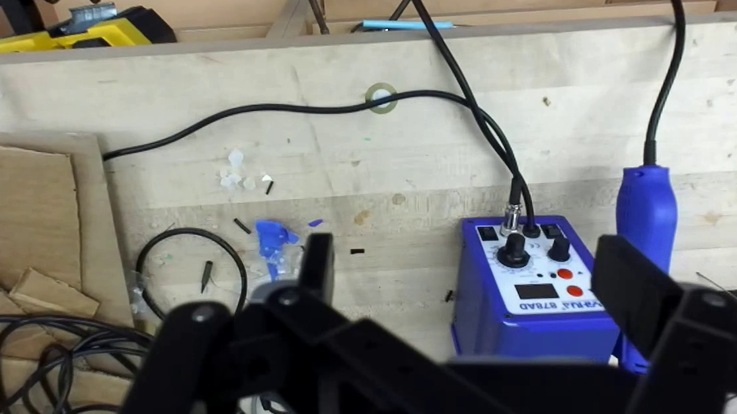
Give a pixel on a blue soldering station, and its distance along the optical axis in centimetres. Answer: (477, 329), 42.5 cm
Does this frame include the thick blue hot-air handpiece? True or false? Answer: true
